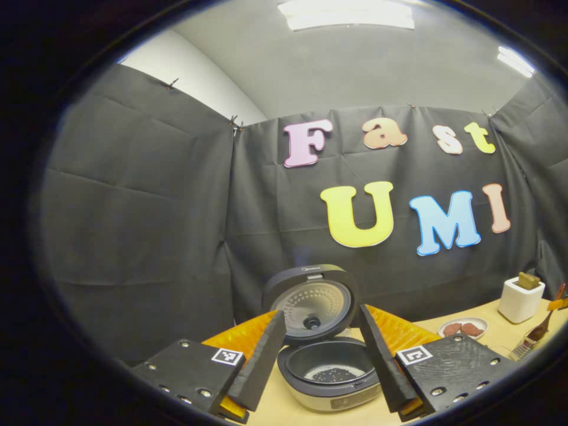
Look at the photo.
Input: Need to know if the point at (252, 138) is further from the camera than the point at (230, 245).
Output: yes
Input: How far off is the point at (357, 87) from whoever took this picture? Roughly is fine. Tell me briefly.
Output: The point at (357, 87) sits about 77 inches away.
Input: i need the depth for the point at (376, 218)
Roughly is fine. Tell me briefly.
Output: I'd say 31 inches.
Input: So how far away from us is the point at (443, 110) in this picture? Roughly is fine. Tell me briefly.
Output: About 30 inches from the camera.
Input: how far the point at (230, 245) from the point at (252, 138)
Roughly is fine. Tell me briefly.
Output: Roughly 31 inches in a straight line.
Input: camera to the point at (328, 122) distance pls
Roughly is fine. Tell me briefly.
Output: I'd estimate 40 inches.
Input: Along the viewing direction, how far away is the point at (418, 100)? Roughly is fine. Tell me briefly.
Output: 71 inches.
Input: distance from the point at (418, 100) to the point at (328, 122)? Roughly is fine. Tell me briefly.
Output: Roughly 89 inches in a straight line.
